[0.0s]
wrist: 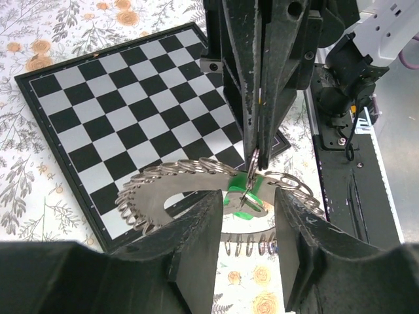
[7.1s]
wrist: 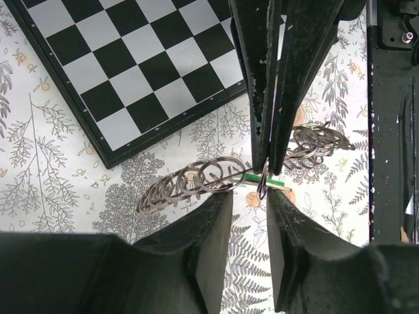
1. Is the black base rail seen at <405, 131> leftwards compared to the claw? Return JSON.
{"result": false}
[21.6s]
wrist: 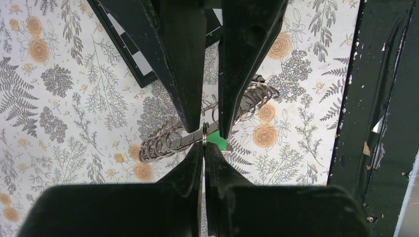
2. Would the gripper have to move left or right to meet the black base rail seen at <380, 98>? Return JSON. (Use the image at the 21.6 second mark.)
{"result": "right"}
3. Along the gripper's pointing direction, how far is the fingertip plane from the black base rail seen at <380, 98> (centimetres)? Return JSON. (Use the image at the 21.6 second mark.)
{"result_cm": 15}
